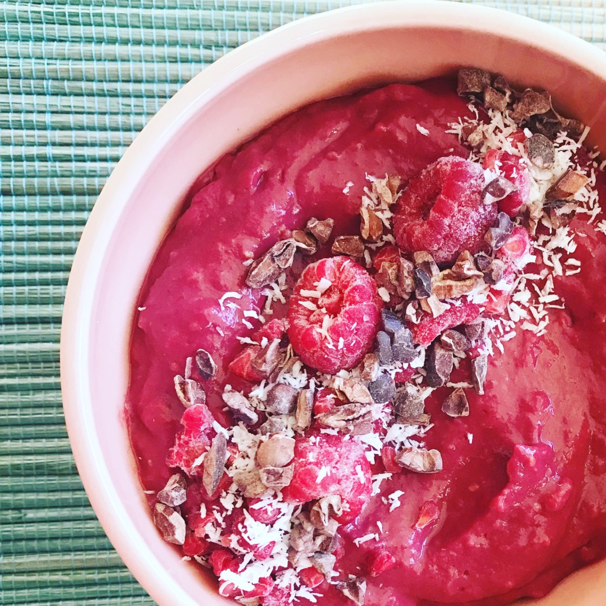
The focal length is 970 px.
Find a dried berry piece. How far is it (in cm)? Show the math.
Pixel: (444, 322)
Opposite edges: (412, 337), (479, 306)
Size in pixels = √((479 − 412)² + (337 − 306)²) = 74 px
True size ≈ 1.3 cm
Distance from the camera = focal length × true size / size in pixels = 970 × 1.3 / 74 = 17.0 cm
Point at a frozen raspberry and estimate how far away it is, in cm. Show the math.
Pixel: (334, 314)
Opposite edges: (324, 371), (344, 256)
Size in pixels = √((344 − 324)² + (371 − 256)²) = 117 px
True size ≈ 2.1 cm
Distance from the camera = focal length × true size / size in pixels = 970 × 2.1 / 117 = 17.4 cm
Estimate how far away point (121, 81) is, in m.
0.204
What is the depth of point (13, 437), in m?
0.205
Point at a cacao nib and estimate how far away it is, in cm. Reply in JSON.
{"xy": [438, 365], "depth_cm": 18.0}
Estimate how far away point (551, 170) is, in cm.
17.9
